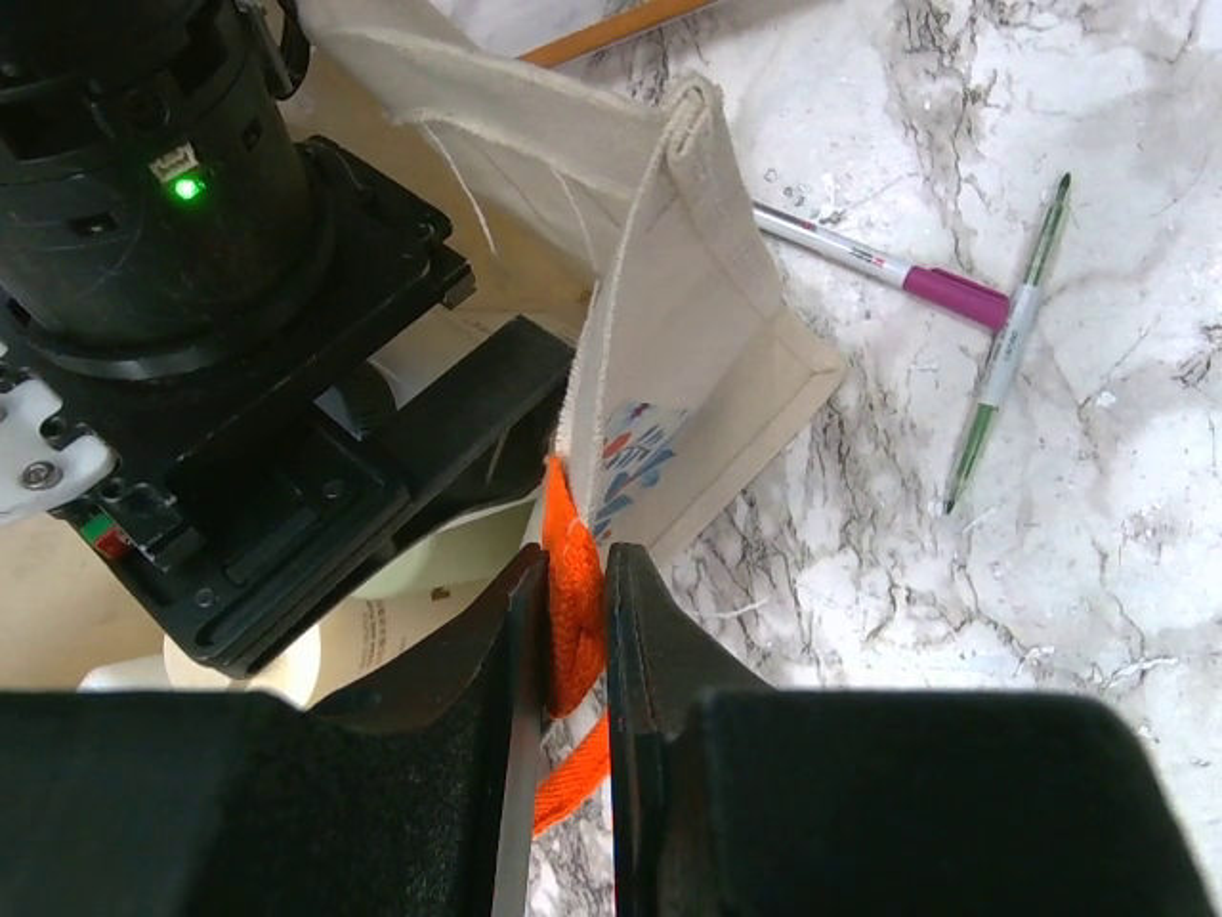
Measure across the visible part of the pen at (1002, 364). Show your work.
Actual span ≈ 13.8 cm
Edge pixels: (952, 510), (1068, 174)
Apparent span = √((1068 − 952)² + (510 − 174)²) = 355 px
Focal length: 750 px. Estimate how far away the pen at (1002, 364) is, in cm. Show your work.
Distance = focal length × actual span / apparent span = 750 × 13.8 / 355 = 29.2 cm
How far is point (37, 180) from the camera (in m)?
0.104
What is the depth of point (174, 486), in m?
0.136
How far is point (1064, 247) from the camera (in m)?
0.291
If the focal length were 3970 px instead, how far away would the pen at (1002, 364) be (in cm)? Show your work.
Distance = focal length × actual span / apparent span = 3970 × 13.8 / 355 = 154.3 cm
